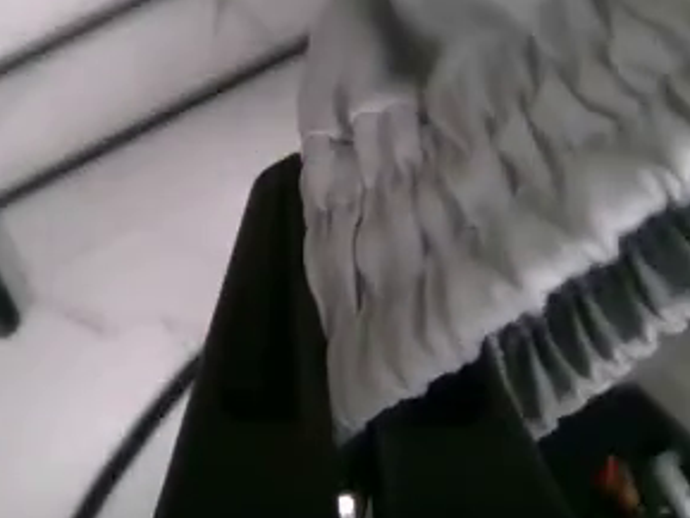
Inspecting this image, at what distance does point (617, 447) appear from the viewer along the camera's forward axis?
64.1cm

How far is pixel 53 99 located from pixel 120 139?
0.09m

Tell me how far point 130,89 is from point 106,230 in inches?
6.63

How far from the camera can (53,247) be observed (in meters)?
0.84

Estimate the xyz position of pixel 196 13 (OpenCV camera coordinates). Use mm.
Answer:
(-177, -294, 893)

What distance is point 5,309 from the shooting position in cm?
80.3

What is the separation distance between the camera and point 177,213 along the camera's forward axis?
2.828 ft

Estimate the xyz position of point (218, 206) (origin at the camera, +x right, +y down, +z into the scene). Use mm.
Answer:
(-145, -60, 869)

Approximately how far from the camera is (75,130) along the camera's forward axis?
2.807ft

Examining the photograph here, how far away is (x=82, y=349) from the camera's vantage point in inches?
32.61

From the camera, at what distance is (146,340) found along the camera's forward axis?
840 mm

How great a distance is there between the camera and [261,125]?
88.8cm

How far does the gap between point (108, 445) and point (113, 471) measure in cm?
2.7

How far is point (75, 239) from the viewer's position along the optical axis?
842 millimetres

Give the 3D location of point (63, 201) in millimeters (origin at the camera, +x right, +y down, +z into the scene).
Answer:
(-320, -65, 845)
